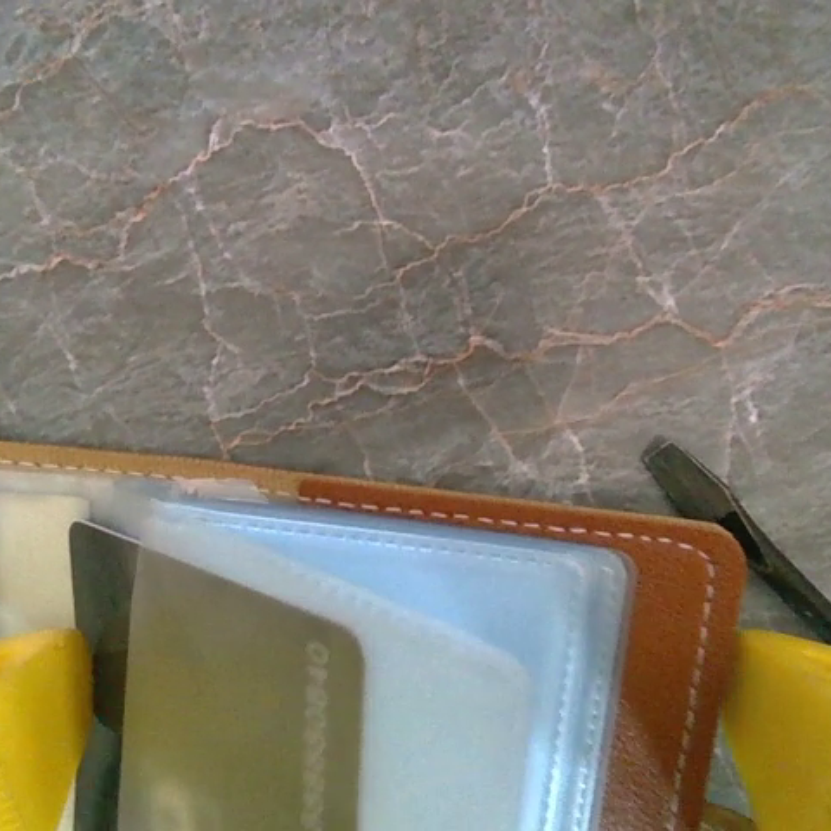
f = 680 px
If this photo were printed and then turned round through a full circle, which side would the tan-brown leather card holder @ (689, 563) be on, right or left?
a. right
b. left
a.
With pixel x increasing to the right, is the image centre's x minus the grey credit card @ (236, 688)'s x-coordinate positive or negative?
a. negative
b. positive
b.
